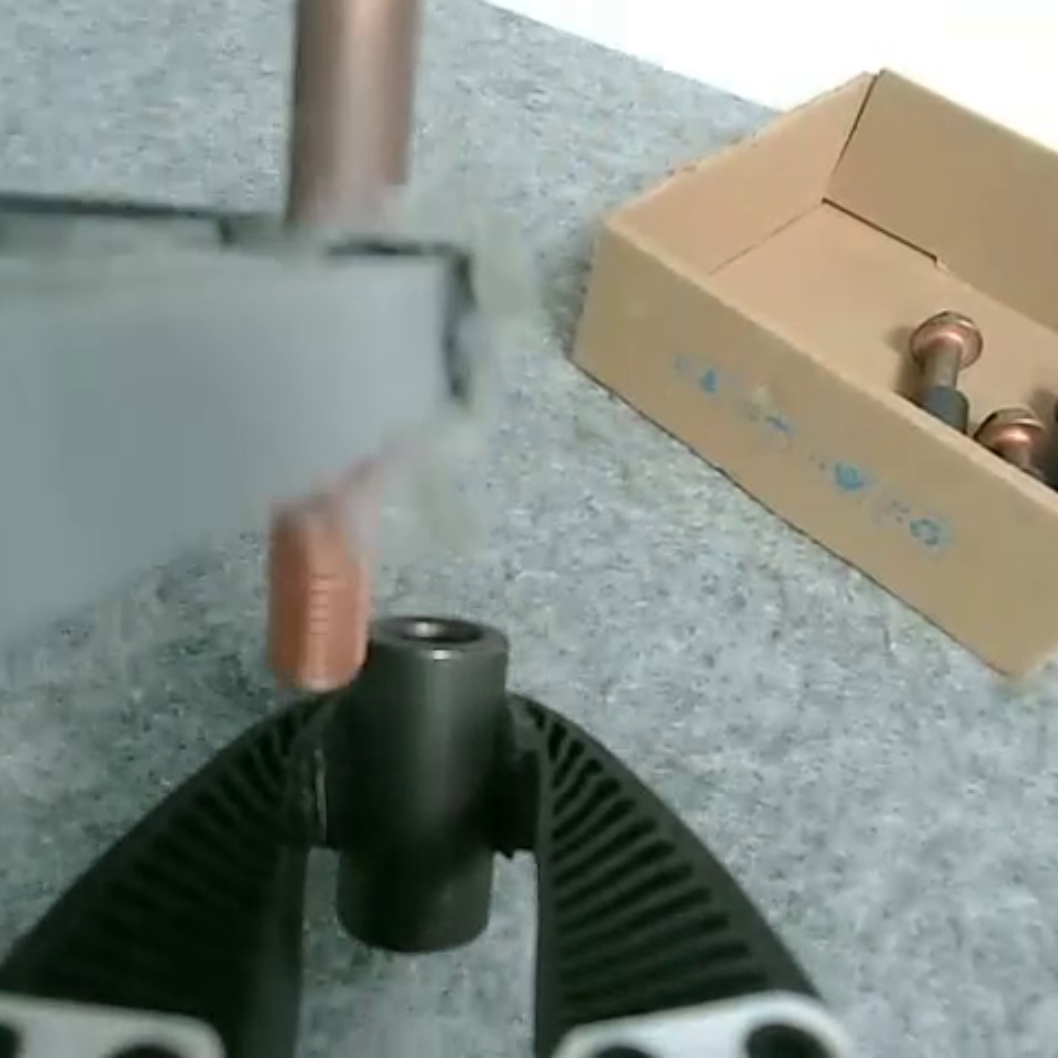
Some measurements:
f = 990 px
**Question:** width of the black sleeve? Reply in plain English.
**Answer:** The black sleeve: about 2.3 cm.

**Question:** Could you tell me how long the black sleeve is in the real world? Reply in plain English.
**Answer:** It's 3.8 cm long.

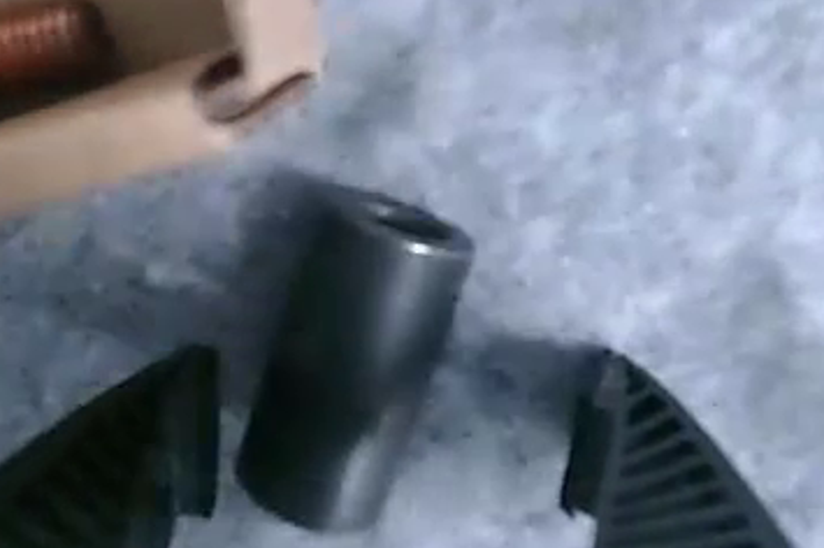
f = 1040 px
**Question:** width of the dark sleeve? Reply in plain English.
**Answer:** The dark sleeve: about 1.8 cm.

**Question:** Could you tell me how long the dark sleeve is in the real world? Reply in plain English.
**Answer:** It's 3.8 cm long.

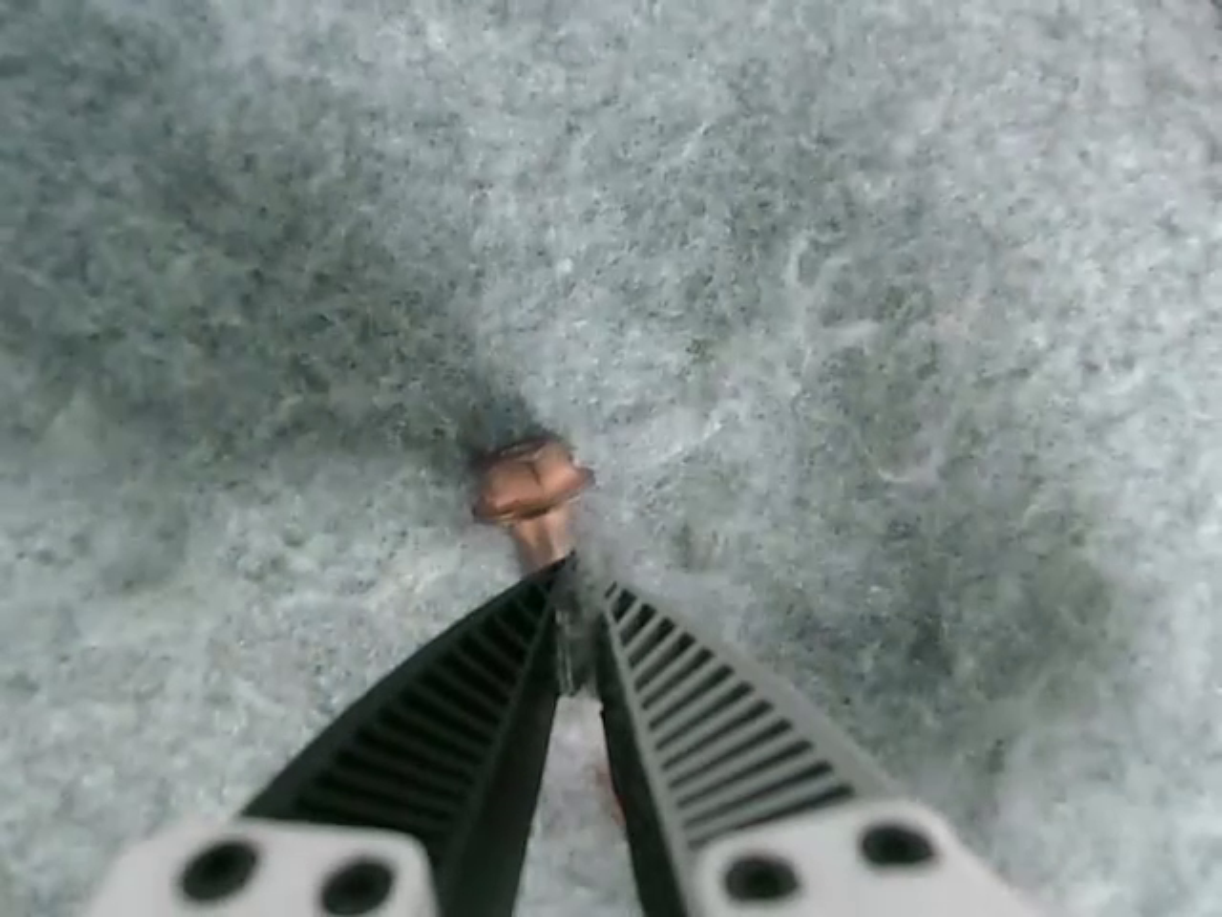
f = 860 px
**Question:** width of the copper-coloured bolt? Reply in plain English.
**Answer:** The copper-coloured bolt: about 2.0 cm.

